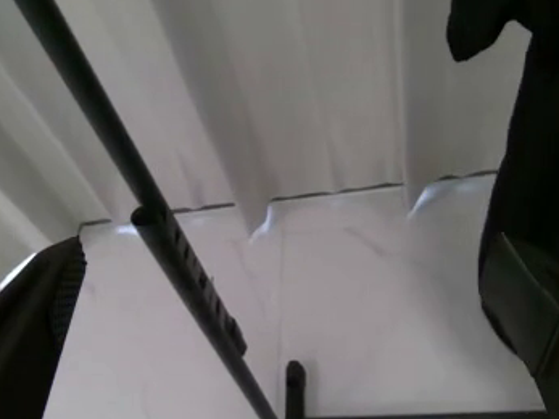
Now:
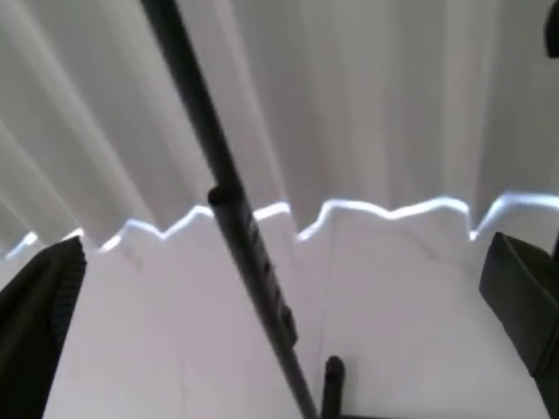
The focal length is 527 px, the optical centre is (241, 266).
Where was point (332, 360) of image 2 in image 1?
[292, 365]
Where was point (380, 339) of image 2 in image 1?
[337, 338]
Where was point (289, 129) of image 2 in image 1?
[230, 141]
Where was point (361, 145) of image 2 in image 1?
[303, 151]
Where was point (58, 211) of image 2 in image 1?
[11, 243]
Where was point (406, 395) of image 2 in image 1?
[366, 391]
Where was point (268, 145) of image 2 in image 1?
[211, 158]
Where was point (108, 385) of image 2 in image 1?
[71, 413]
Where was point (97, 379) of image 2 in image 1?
[59, 407]
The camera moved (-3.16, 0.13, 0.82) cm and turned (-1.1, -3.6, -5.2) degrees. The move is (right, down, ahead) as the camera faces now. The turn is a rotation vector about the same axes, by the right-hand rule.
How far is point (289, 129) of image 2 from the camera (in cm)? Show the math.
Same point in image 1: (230, 141)
Lens distortion: small
Corrected for the turn = (230, 141) rotated by (1.1, 3.6, 5.2) degrees = (275, 131)
Shift in x = 275 - 289 = -14 px
Pixels from centre = 275 - 241 = 34 px
Depth = (focal length * move right - pixels from centre * move ahead) / shift = (527 * (-3.16) - 34 * 0.82) / (-14) = (-1665.32 - 27.88) / (-14) = -1693.2 / (-14) = 120.9 cm
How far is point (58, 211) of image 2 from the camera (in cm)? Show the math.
Same point in image 1: (11, 243)
Lens distortion: small
Corrected for the turn = (11, 243) rotated by (1.1, 3.6, 5.2) degrees = (52, 215)
Shift in x = 52 - 58 = -6 px, too small to triangulate
Estimated depth ~ 145.5 cm
